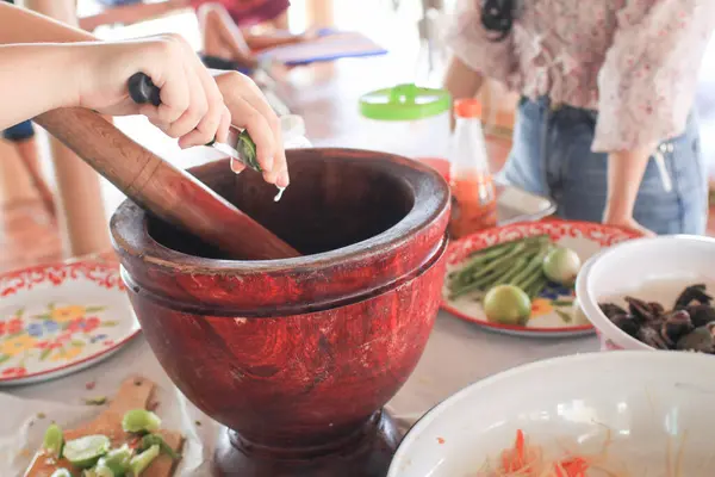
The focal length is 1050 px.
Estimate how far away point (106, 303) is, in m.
1.046
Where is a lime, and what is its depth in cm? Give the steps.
Position in the image: (507, 305)
Edge pixels: (484, 299), (530, 310)
Size in the image = √((530 − 484)² + (310 − 299)²) = 47 px
Physical size ≈ 4.3 cm
Depth = focal length × physical size / size in the image = 1050 × 4.3 / 47 = 96.1 cm
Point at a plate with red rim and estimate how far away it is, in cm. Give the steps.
Position in the image: (554, 295)
Edge pixels: (442, 307), (638, 235)
Size in the image = √((638 − 442)² + (307 − 235)²) = 209 px
Physical size ≈ 21.3 cm
Depth = focal length × physical size / size in the image = 1050 × 21.3 / 209 = 107.0 cm
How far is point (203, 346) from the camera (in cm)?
71.2
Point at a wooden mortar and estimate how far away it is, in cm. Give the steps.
Position in the image: (299, 309)
Edge pixels: (216, 469), (399, 159)
Size in the image = √((399 − 216)² + (469 − 159)²) = 360 px
Physical size ≈ 25.0 cm
Depth = focal length × physical size / size in the image = 1050 × 25.0 / 360 = 72.9 cm
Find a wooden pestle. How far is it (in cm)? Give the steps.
Position in the image: (163, 186)
Edge pixels: (47, 112), (297, 255)
Size in the image = √((297 − 47)² + (255 − 112)²) = 288 px
Physical size ≈ 21.4 cm
Depth = focal length × physical size / size in the image = 1050 × 21.4 / 288 = 78.0 cm
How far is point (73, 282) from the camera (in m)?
1.076
